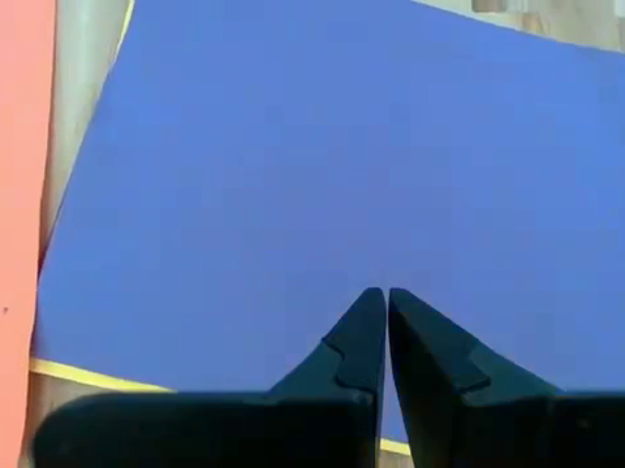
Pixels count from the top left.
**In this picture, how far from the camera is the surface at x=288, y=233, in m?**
0.219 meters

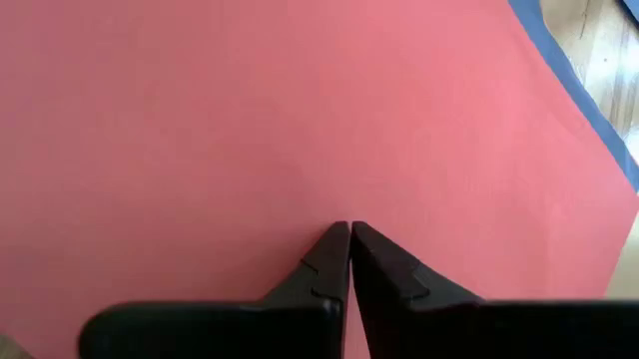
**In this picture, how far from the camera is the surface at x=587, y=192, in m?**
0.164 meters

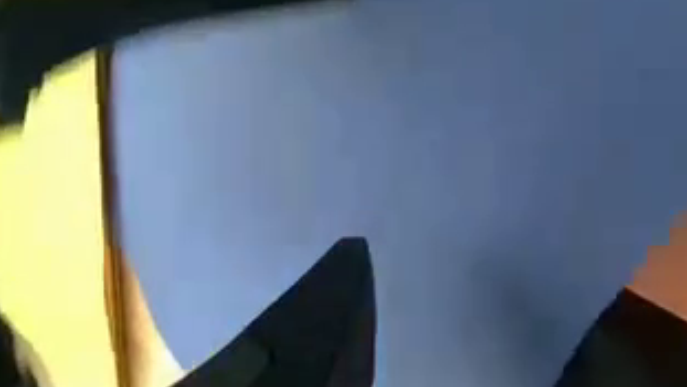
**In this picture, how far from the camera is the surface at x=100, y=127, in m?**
0.306 meters

